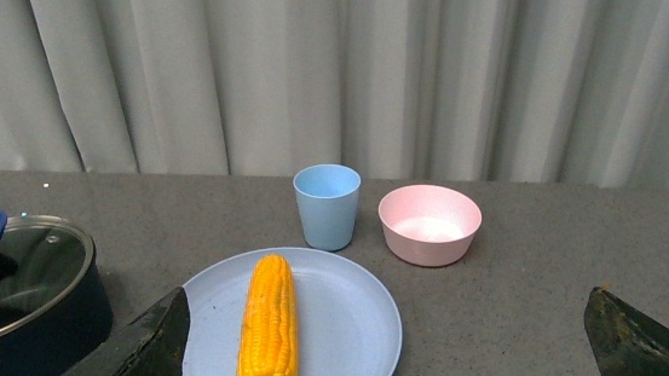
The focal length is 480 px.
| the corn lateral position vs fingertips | 7 cm to the left. |
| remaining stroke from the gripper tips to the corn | 22 cm. |
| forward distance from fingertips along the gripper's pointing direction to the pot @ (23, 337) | 19 cm. |
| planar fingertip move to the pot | 25 cm to the left, 21 cm down. |
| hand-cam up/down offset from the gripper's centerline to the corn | 23 cm down. |
